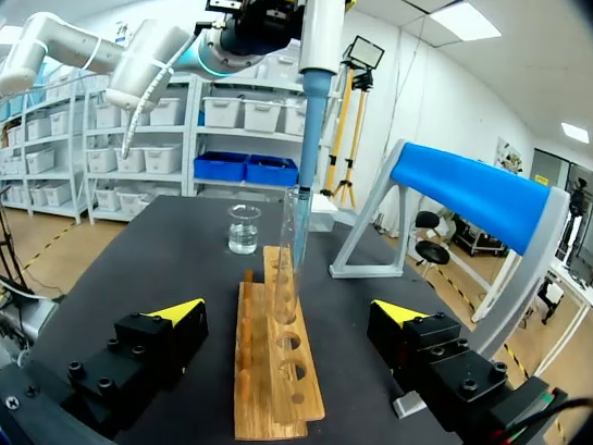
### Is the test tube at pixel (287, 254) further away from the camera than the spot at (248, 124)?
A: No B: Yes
A: No

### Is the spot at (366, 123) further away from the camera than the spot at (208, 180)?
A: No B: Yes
B: Yes

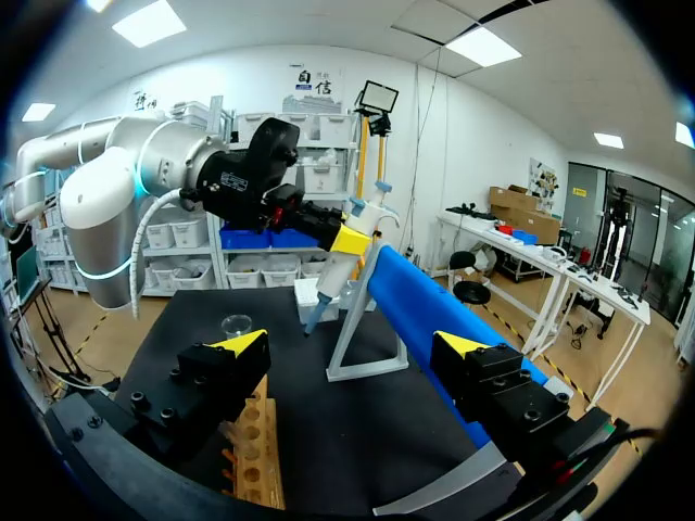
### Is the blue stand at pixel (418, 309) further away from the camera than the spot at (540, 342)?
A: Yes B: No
B: No

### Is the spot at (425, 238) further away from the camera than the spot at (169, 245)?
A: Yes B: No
A: Yes

